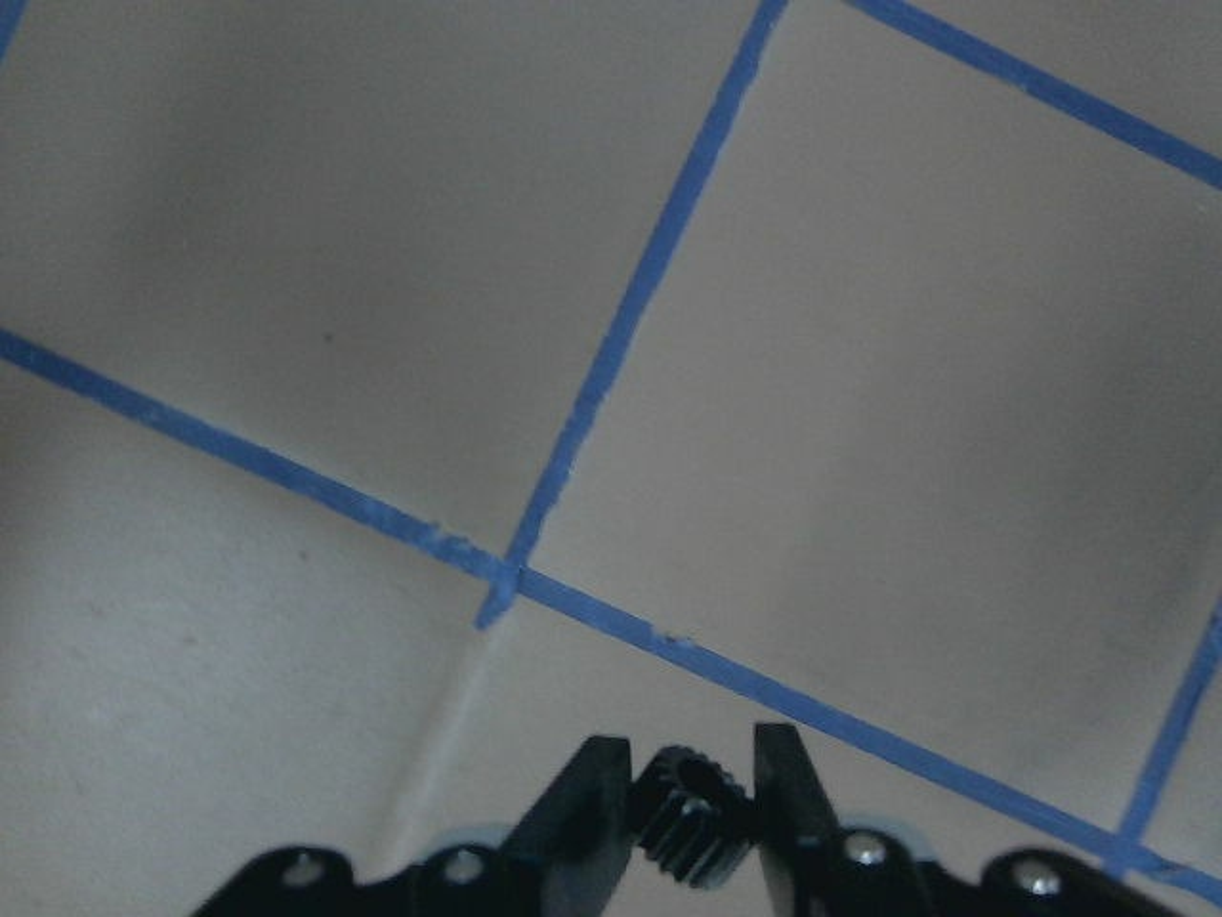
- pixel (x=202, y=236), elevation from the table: 0 cm.
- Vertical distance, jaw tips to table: 15 cm.
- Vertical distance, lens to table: 31 cm.
